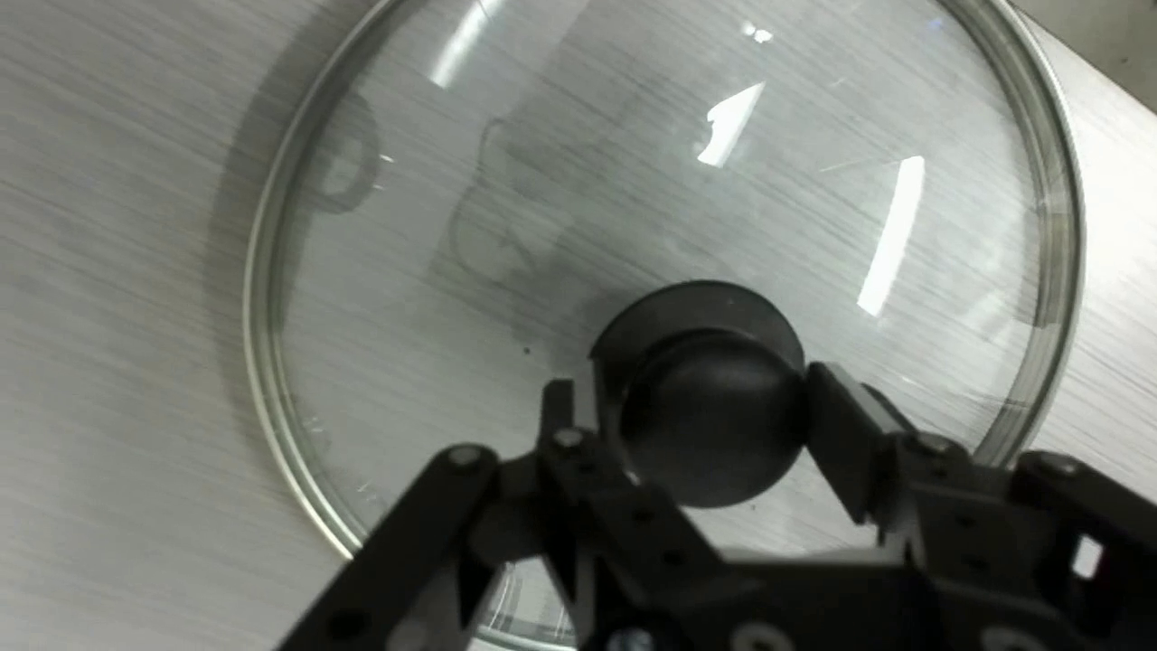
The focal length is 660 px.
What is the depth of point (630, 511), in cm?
9.7
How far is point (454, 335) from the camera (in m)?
0.208
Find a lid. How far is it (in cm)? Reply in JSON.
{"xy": [564, 155], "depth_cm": 19.2}
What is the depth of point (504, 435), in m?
0.221
